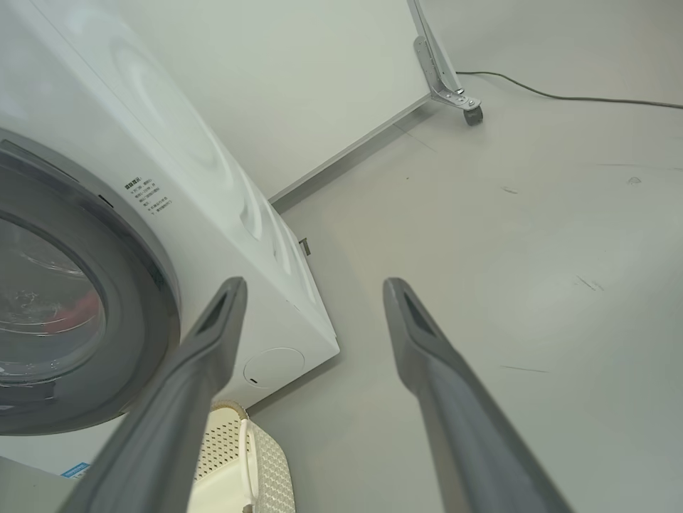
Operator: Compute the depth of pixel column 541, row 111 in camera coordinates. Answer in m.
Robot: 0.963 m, roughly.
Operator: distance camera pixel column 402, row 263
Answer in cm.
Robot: About 80.3 cm from the camera.
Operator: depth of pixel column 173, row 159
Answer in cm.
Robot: Somewhere near 39.8 cm.
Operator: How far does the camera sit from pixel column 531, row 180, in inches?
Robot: Somewhere near 31.6 in.
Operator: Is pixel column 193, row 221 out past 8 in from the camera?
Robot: Yes.
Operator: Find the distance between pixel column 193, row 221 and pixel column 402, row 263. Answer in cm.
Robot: ~50.6 cm
